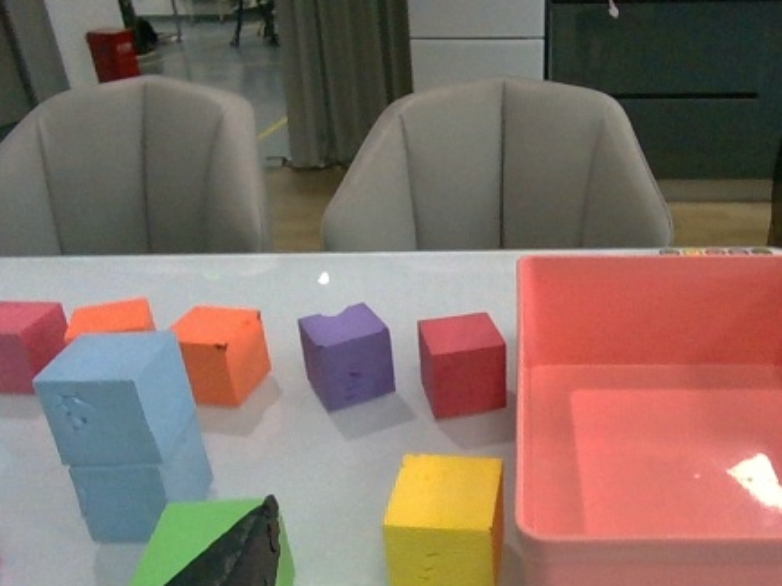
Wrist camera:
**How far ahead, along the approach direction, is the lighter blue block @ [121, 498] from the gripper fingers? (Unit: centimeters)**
26 cm in the pointing direction.

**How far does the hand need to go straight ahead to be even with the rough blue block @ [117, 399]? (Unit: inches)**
It's 10 in.

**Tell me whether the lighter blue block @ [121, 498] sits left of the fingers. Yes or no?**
Yes

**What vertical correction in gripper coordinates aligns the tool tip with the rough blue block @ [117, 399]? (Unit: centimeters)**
Move 16 cm down.

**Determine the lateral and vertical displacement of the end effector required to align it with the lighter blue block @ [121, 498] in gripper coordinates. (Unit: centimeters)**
You'd move 24 cm left and 23 cm down.

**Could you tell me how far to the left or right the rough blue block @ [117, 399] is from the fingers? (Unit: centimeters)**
22 cm left, approximately.

